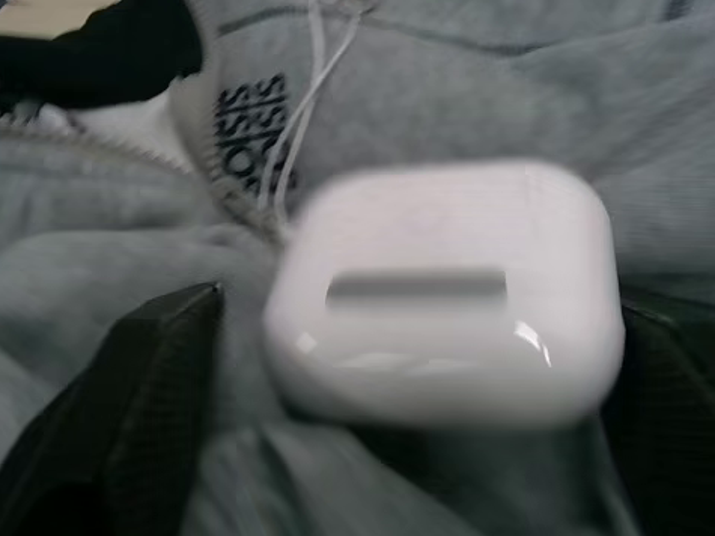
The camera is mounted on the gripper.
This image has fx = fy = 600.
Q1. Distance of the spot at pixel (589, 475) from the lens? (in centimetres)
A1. 8.9 cm

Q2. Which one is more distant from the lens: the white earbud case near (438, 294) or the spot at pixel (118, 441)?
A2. the white earbud case near (438, 294)

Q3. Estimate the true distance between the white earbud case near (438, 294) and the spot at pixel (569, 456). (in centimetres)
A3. 3.2 cm

